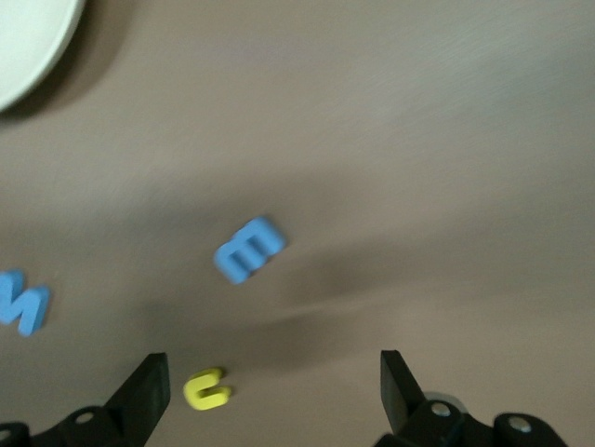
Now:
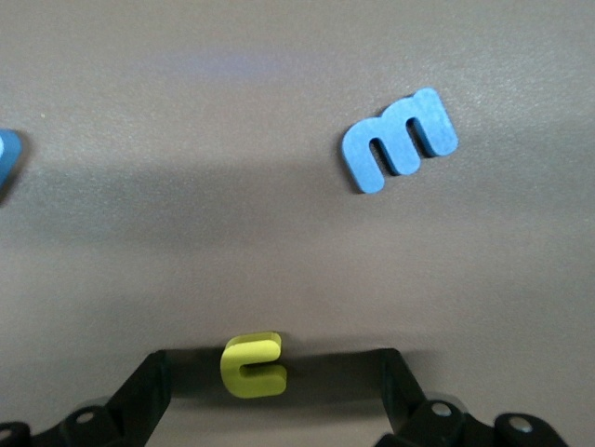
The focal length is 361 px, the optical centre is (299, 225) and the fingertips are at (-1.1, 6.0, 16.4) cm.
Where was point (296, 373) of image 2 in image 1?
[234, 389]
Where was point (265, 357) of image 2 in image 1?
[209, 384]
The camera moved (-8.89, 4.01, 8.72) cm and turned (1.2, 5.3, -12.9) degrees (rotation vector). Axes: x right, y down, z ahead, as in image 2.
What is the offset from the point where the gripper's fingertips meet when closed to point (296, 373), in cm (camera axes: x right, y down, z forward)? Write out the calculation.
In image 1: (234, 389)
Lens distortion: small
Corrected for the turn = (234, 389) rotated by (-1.2, -5.3, 12.9) degrees = (161, 379)
Disparity in x = 161 - 296 = -135 px
Pixels from centre = 161 - 299 = -138 px
Depth = (focal length * move right - pixels from centre * move ahead) / disparity = (361 * (-8.89) - (-138) * 8.72) / (-135) = (-3209.29 - (-1203.36)) / (-135) = -2005.93 / (-135) = 14.9 cm
Right of the camera = (x - centre x) * depth / focal length = (296 - 299) * 14.9 / 361 = -0.1 cm
Down from the camera = (y - centre y) * depth / focal length = (373 - 225) * 14.9 / 361 = 6.1 cm
From the fingertips = (right, down, depth) - fingertips = (-0.1, 6.1, 14.9) - (-1.1, 6.0, 16.4) = (1.0, 0.1, -1.5) cm
Would the fingertips close on that exact spot? yes
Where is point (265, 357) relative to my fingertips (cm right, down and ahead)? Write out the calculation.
In image 1: (209, 384)
Lens distortion: small
Corrected for the turn = (209, 384) rotated by (-1.2, -5.3, 12.9) degrees = (136, 369)
Disparity in x = 136 - 265 = -129 px
Pixels from centre = 136 - 299 = -163 px
Depth = (focal length * move right - pixels from centre * move ahead) / disparity = (361 * (-8.89) - (-163) * 8.72) / (-129) = (-3209.29 - (-1421.36)) / (-129) = -1787.93 / (-129) = 13.9 cm
Right of the camera = (x - centre x) * depth / focal length = (265 - 299) * 13.9 / 361 = -1.3 cm
Down from the camera = (y - centre y) * depth / focal length = (357 - 225) * 13.9 / 361 = 5.1 cm
From the fingertips = (right, down, depth) - fingertips = (-1.3, 5.1, 13.9) - (-1.1, 6.0, 16.4) = (-0.2, -0.9, -2.5) cm
Would the fingertips close on that exact spot? maybe
